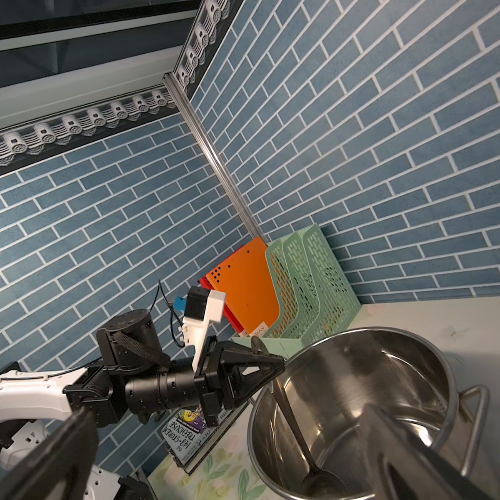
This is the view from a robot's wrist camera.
Query: Along the gripper's pointing direction, how far is the fingertip plane from the spoon near (294, 421), in m?
Result: 0.212
Query: What two moves in the plane at right angles to the fingers would put the TCP in line with the spoon near (294, 421), in m?
Result: 0.108 to the right, then 0.300 down
